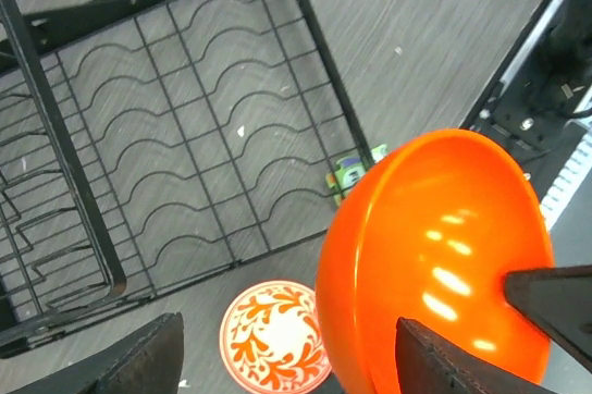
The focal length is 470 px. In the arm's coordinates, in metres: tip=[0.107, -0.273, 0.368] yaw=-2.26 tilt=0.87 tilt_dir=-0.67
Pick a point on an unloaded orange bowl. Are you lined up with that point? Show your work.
Unloaded orange bowl: at (439, 228)
Spot straight below the gripper: (302, 280)
Error right in the image ≈ 0.061 m
Error up in the image ≈ 0.033 m
Image right, in the arm's axes = (cos(yaw), sin(yaw)) = (cos(-2.26), sin(-2.26)) = (-0.636, -0.772)
Image up, in the arm's axes = (-sin(yaw), cos(yaw)) = (0.772, -0.636)
Move = error right × image right + error up × image up = 0.061 × (-0.636, -0.772) + 0.033 × (0.772, -0.636) = (-0.013, -0.068) m
Goal = tip + move = (0.107, -0.273) + (-0.013, -0.068) = (0.094, -0.341) m
Length of the move = √((-0.013)² + (-0.068)²) = 0.069 m
Lined up (within 0.02 m)? 0.069 ≥ 0.02, so no
